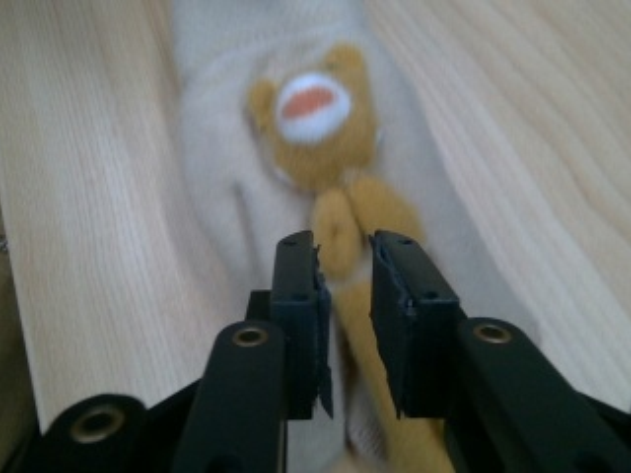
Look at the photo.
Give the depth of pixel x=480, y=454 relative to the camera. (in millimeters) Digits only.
64

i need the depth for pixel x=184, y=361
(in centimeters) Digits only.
15.8

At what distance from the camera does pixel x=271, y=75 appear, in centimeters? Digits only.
14.5

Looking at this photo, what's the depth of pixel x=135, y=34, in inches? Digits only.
8.0

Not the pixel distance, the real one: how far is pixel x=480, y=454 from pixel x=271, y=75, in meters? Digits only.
0.125

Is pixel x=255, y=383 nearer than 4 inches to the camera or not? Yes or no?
Yes

